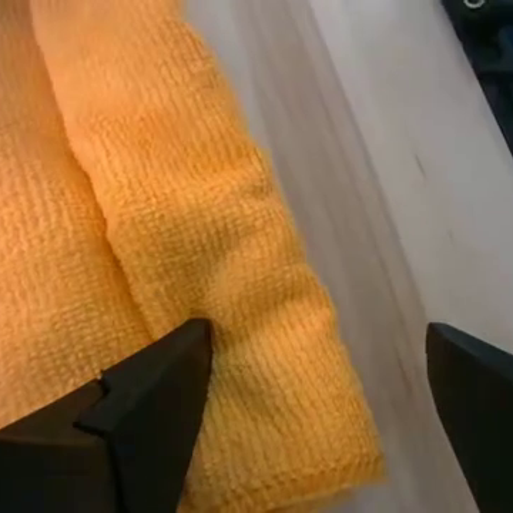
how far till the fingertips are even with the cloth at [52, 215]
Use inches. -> 0.3
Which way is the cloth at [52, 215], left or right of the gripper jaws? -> left
